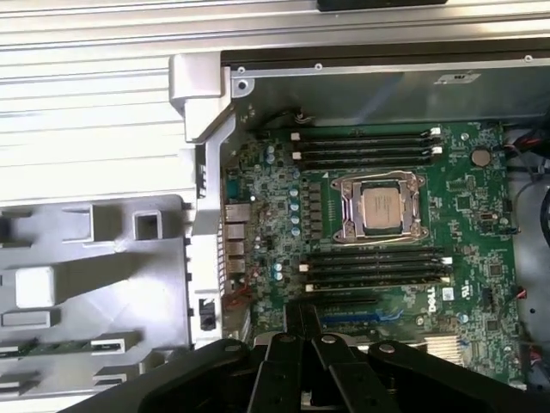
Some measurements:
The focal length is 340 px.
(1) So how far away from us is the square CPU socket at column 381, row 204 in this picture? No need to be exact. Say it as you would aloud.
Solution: thirty-six centimetres
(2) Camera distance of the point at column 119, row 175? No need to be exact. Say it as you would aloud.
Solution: thirty-nine centimetres
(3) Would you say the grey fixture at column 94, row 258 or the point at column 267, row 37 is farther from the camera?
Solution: the point at column 267, row 37
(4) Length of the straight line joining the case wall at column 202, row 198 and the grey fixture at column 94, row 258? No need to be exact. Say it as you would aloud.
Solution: fifteen centimetres
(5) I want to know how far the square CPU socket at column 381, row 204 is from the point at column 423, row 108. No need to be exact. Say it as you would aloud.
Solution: ten centimetres
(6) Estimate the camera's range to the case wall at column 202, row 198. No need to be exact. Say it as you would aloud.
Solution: twenty-three centimetres
